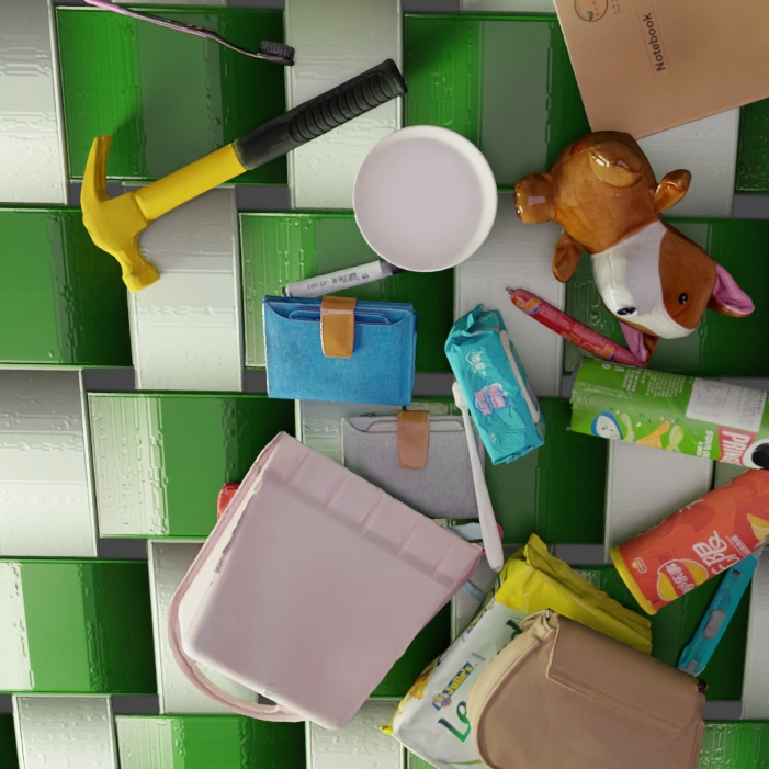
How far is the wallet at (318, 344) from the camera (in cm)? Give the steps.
Endpoints: (265, 350), (415, 350)
Actual size ~ 13.2 cm
Apparent size = 415 - 265 = 150 px
Focal length ~ 1010 px
Depth = focal length * actual size / apparent size = 1010 * 13.2 / 150 = 88.9 cm
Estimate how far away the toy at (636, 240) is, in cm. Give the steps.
Endpoints: (581, 137), (679, 338)
Actual size ~ 18.7 cm
Apparent size = sqrt((679 - 581)**2 + (338 - 137)**2) = 224 px
Depth = focal length * actual size / apparent size = 1010 * 18.7 / 224 = 84.3 cm
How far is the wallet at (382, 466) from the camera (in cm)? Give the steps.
Endpoints: (342, 462), (470, 462)
Actual size ~ 11.7 cm
Apparent size = 470 - 342 = 128 px
Depth = focal length * actual size / apparent size = 1010 * 11.7 / 128 = 92.3 cm
